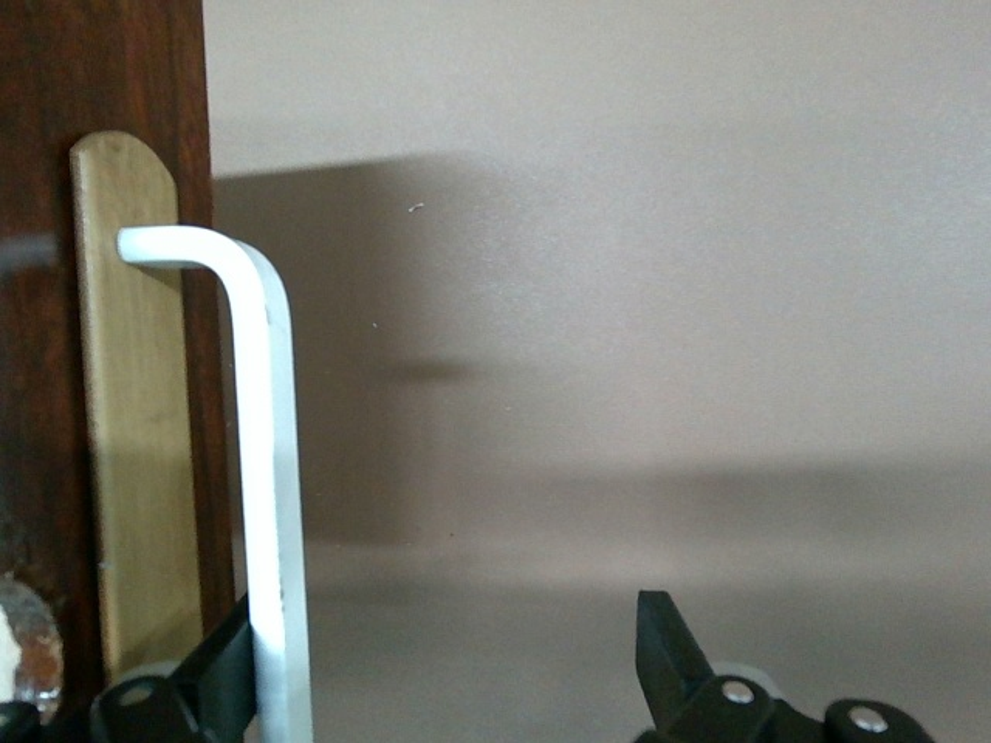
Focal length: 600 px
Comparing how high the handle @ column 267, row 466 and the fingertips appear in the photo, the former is higher.
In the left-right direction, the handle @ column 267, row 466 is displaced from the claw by 0.037 m left.
